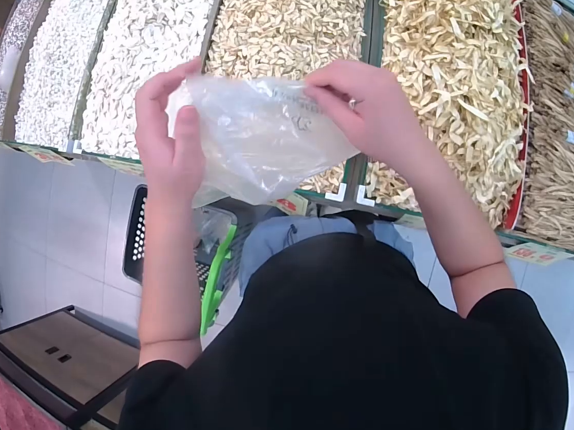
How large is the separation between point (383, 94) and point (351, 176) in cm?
45.1

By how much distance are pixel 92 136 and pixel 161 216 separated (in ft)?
2.032

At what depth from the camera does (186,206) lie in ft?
1.039

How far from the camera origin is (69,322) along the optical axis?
1322 millimetres

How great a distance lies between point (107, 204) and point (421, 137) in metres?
1.802

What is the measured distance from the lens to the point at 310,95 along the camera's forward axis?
293 mm

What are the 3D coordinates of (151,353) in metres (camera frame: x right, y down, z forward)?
(-0.169, 0.180, 0.350)

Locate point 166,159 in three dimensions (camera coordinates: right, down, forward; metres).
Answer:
(-0.109, -0.051, 0.269)

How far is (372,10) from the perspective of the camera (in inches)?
26.65

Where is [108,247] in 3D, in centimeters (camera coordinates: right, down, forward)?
(-107.3, 20.3, 168.9)

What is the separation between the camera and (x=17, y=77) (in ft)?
2.481

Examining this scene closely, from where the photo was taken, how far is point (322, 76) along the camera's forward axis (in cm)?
27.3

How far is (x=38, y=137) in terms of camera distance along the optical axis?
77.0cm

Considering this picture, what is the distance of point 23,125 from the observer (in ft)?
2.597

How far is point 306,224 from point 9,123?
1089 millimetres

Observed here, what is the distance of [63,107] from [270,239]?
764 millimetres

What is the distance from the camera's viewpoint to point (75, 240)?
167.8 centimetres
